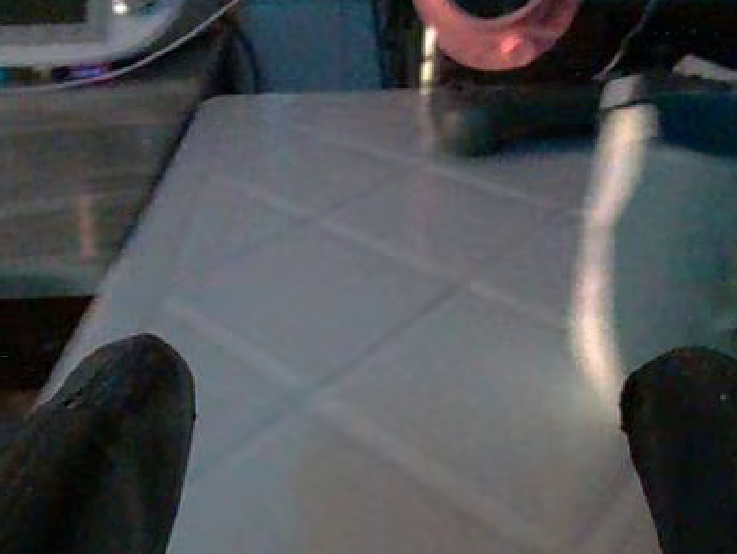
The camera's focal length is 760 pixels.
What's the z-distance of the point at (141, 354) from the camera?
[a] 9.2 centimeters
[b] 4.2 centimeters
[a]

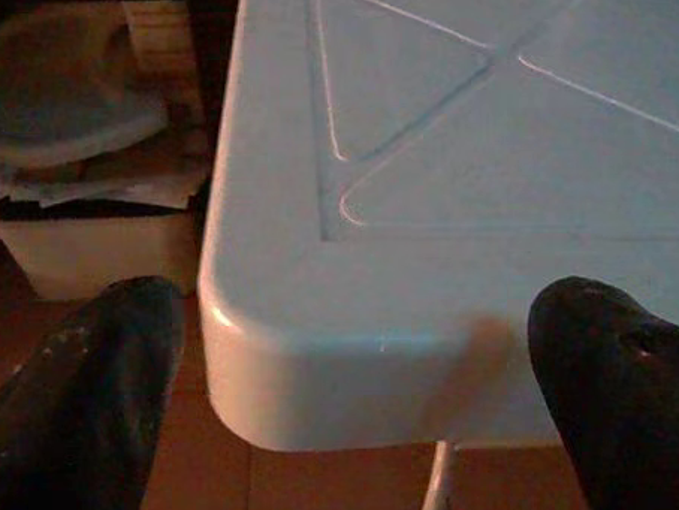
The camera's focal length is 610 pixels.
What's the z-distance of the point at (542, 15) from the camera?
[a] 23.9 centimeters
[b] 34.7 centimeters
[a]

